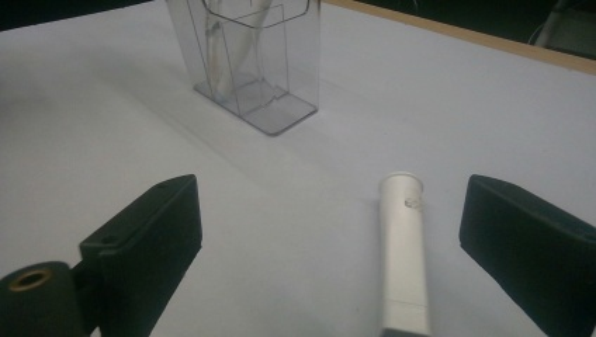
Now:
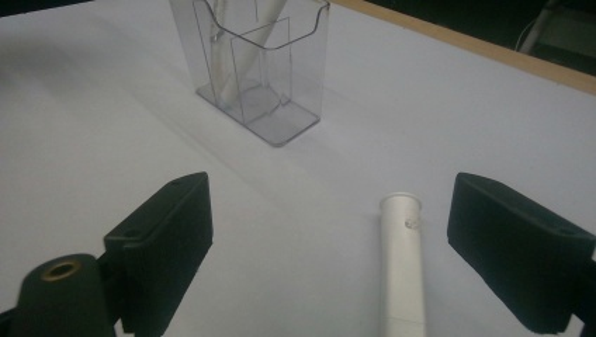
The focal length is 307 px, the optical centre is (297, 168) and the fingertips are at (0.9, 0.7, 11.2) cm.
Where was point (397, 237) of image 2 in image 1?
[395, 217]
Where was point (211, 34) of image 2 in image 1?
[206, 27]
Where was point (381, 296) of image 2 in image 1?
[380, 282]
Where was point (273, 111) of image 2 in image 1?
[269, 103]
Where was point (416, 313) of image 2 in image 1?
[418, 295]
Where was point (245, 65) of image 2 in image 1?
[239, 55]
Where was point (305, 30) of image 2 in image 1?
[297, 11]
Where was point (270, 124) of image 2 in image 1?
[266, 115]
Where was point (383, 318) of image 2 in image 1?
[381, 303]
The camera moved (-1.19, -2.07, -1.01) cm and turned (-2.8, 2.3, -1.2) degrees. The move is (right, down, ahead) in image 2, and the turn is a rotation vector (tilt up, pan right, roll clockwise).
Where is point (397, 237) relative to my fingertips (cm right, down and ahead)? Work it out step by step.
Match in image 1: (395, 217)
Lens distortion: small
Corrected for the turn = (395, 217) rotated by (2.8, -2.3, 1.2) degrees = (380, 203)
Disparity in y = 203 - 237 = -34 px
Pixels from centre = 203 - 168 = 35 px
Depth = (focal length · move down - pixels from centre · move ahead) / disparity = (307 · (-2.07) - 35 · (-1.01)) / (-34) = (-635.49 - (-35.35)) / (-34) = -600.14 / (-34) = 17.7 cm
Right of the camera = (x - centre x) · depth / focal length = (397 - 297) · 17.7 / 307 = 5.8 cm
Down from the camera = (y - centre y) · depth / focal length = (237 - 168) · 17.7 / 307 = 4.0 cm
Offset = (right, down, depth) - fingertips = (5.8, 4.0, 17.7) - (0.9, 0.7, 11.2) = (4.9, 3.3, 6.5) cm
Would closing now pinch that exact spot? no
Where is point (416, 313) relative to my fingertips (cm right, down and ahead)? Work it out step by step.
Match in image 1: (418, 295)
Lens distortion: small
Corrected for the turn = (418, 295) rotated by (2.8, -2.3, 1.2) degrees = (399, 278)
Disparity in y = 278 - 313 = -35 px
Pixels from centre = 278 - 168 = 110 px
Depth = (focal length · move down - pixels from centre · move ahead) / disparity = (307 · (-2.07) - 110 · (-1.01)) / (-35) = (-635.49 - (-111.1)) / (-35) = -524.39 / (-35) = 15.0 cm
Right of the camera = (x - centre x) · depth / focal length = (416 - 297) · 15.0 / 307 = 5.8 cm
Down from the camera = (y - centre y) · depth / focal length = (313 - 168) · 15.0 / 307 = 7.1 cm
Offset = (right, down, depth) - fingertips = (5.8, 7.1, 15.0) - (0.9, 0.7, 11.2) = (4.9, 6.4, 3.8) cm
Would closing now pinch that exact spot? no
